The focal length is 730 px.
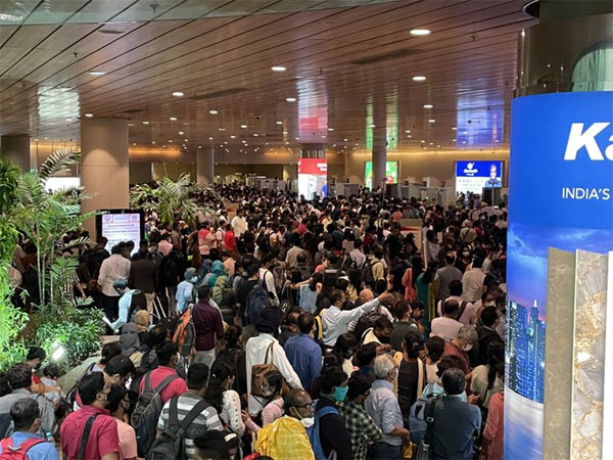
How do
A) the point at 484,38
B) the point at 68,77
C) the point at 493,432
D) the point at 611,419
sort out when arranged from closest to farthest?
the point at 611,419 → the point at 493,432 → the point at 484,38 → the point at 68,77

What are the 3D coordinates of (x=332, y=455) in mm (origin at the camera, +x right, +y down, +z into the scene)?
(174, 1502, 4859)

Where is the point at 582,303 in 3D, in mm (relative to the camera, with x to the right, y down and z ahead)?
(1426, 377, 3760)

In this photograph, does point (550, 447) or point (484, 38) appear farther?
point (484, 38)

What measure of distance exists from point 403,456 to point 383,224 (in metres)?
11.9

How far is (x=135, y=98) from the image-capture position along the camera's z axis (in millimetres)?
15391

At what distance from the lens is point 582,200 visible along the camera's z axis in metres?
3.89

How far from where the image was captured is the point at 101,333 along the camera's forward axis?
11062 mm

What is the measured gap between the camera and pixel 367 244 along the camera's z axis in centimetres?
1538

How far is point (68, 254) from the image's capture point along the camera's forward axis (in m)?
11.6

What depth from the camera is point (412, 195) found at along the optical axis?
123 ft

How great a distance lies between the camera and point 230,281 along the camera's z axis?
34.7 feet

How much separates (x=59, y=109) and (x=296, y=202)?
13.4m

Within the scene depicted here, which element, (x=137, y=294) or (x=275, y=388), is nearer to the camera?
(x=275, y=388)

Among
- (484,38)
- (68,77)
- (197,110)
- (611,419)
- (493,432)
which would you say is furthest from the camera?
(197,110)

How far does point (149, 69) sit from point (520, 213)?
7.87 metres

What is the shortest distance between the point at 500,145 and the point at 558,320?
32930 mm

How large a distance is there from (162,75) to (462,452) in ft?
27.4

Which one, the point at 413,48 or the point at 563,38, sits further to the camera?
the point at 413,48

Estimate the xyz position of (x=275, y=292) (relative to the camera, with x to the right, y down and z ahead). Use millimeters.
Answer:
(-466, 939, 10891)

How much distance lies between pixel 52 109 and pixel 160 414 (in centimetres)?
1523

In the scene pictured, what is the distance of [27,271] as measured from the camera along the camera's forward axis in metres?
12.0

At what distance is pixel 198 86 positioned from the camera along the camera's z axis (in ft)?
43.0
